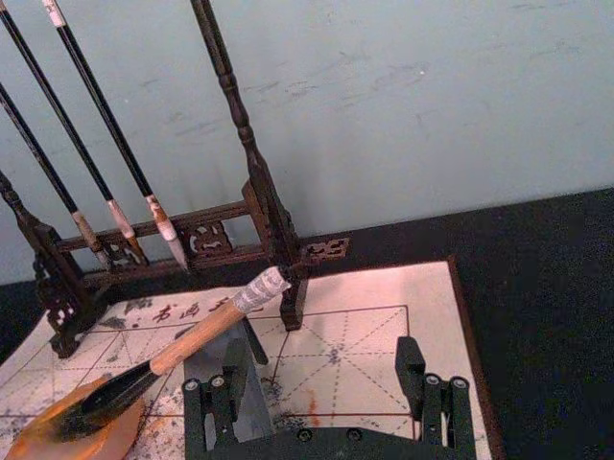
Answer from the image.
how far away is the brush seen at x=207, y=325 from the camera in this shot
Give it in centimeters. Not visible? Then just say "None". 20.5
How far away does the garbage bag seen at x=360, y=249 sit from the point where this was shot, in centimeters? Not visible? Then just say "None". None
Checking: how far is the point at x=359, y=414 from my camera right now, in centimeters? 23.7
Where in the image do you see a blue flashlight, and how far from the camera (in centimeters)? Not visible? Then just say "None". None
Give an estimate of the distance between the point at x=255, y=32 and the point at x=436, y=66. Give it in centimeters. 17.2
